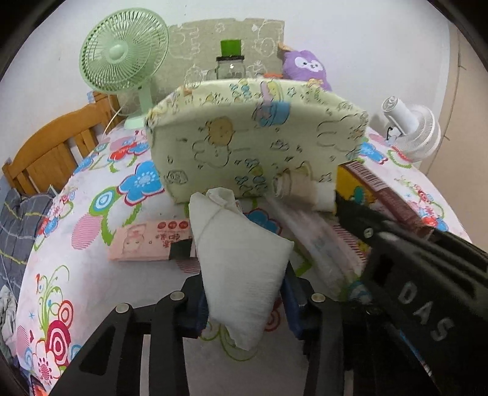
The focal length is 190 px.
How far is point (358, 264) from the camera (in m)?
0.13
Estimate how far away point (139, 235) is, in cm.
15.2
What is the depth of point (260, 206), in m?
0.18
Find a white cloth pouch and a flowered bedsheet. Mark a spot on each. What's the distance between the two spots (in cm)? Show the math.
White cloth pouch: pixel (240, 267), depth: about 9.2 cm
Flowered bedsheet: pixel (91, 274), depth: about 13.2 cm
Offset across the image: about 15.4 cm
Depth offset = 13.2 - 9.2 = 4.0 cm
Total distance = sqrt(offset across the image^2 + depth offset^2) = sqrt(15.4^2 + 4.0^2) = 15.9 cm
